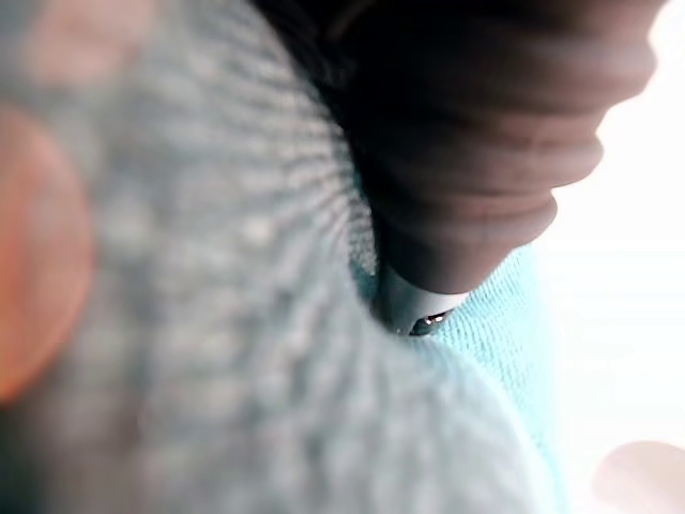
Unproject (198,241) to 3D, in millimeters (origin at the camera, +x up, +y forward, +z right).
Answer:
(6, 80, -37)

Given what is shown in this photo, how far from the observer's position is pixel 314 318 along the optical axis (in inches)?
3.55

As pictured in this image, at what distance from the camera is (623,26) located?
0.080 m

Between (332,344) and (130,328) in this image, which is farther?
(332,344)

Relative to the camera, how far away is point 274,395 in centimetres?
7.4

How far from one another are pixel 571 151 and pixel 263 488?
0.127m

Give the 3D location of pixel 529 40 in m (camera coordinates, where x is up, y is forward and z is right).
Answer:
(0.053, 0.077, 0.043)

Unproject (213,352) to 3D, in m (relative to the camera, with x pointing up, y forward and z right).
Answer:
(-0.020, 0.073, -0.030)

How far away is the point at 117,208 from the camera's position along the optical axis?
72 millimetres

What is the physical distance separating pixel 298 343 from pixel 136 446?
5.0 centimetres

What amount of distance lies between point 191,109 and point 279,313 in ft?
0.191

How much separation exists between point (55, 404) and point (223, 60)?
0.101 m

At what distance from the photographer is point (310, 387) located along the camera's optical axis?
79 mm

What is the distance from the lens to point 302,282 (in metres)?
0.094

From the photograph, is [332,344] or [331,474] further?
[332,344]

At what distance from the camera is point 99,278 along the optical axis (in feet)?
0.223

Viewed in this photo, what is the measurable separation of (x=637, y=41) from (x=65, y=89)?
0.451 ft

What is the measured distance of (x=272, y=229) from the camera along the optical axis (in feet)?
0.307

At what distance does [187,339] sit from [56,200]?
0.039m

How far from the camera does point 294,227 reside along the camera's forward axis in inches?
3.96
